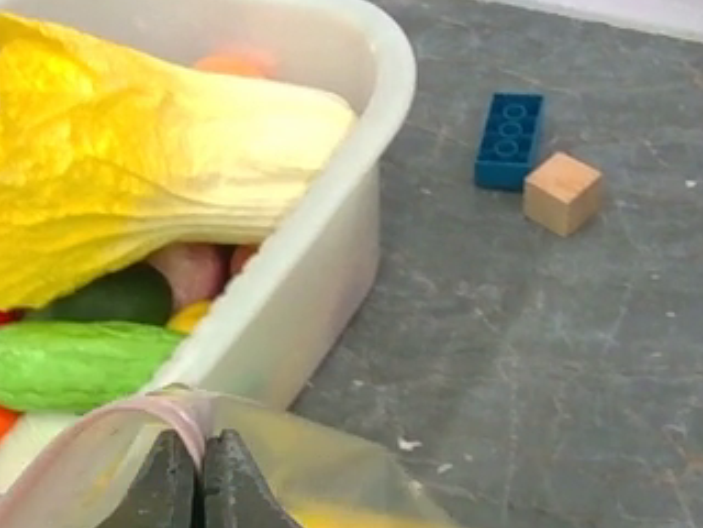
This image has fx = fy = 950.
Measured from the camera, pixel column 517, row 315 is 20.9 in away.
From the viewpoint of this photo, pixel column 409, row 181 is 24.0 in away.
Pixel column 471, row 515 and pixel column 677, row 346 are 5.6 in apart.
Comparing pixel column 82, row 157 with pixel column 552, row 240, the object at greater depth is pixel column 552, row 240.
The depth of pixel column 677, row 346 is 20.0 in.
